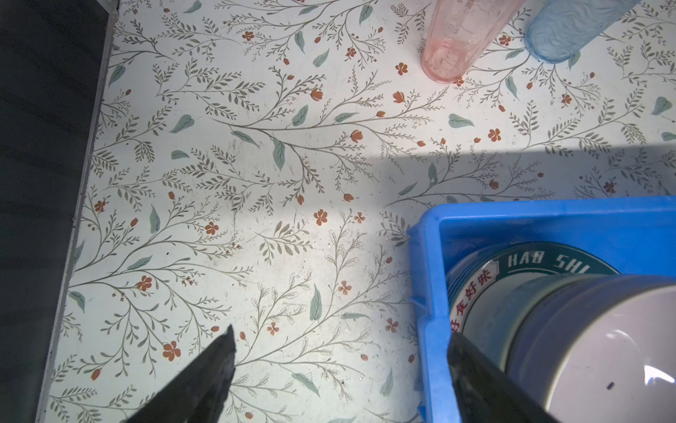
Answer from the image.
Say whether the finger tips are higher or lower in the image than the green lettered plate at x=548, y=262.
Lower
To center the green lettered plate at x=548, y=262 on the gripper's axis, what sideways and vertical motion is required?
Right 20.0 centimeters and down 5.2 centimeters
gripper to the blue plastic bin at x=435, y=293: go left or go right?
Right
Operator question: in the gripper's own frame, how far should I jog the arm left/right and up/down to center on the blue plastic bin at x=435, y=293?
Right 7.0 centimeters and down 3.5 centimeters
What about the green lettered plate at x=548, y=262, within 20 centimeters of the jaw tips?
No
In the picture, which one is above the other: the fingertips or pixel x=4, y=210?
Pixel x=4, y=210
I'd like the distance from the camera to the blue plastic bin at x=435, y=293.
16.7 centimeters
